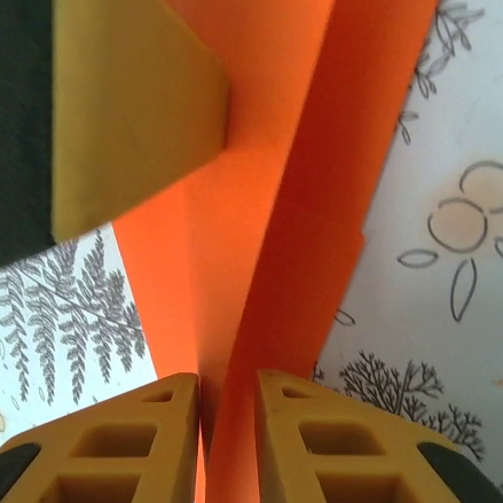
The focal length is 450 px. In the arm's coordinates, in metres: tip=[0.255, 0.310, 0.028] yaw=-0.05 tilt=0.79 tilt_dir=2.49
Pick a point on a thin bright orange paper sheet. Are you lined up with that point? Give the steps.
Thin bright orange paper sheet: pixel (240, 256)
Spot straight below the gripper: (235, 390)
Offset right in the image ≈ 0.001 m
Offset up in the image ≈ 0.029 m
Image right, in the arm's axes = (cos(yaw), sin(yaw)) = (cos(-0.05), sin(-0.05)) = (0.999, -0.050)
Image up, in the arm's axes = (-sin(yaw), cos(yaw)) = (0.050, 0.999)
Move = offset right * image right + offset up * image up = 0.001 * (0.999, -0.050) + 0.029 * (0.050, 0.999) = (0.002, 0.029) m
Goal = tip + move = (0.255, 0.310) + (0.002, 0.029) = (0.257, 0.339) m
Length of the move = sqrt(0.002^2 + 0.029^2) = 0.029 m
Lined up (within 0.02 m)? 0.029 >= 0.02, so no
